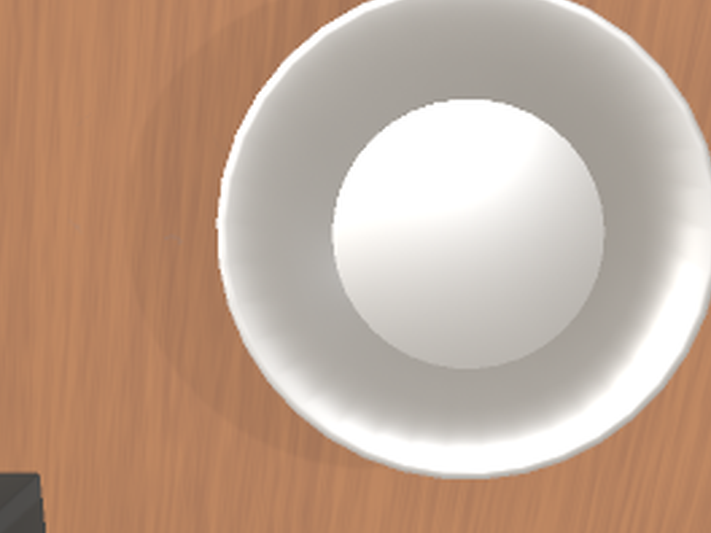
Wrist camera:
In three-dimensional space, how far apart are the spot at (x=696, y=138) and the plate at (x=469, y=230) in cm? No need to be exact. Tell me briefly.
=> roughly 8cm
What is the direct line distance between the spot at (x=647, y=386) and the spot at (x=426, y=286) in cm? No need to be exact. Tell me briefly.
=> My estimate is 8cm.
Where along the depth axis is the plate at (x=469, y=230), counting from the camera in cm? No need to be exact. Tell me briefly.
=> Close to 34cm.
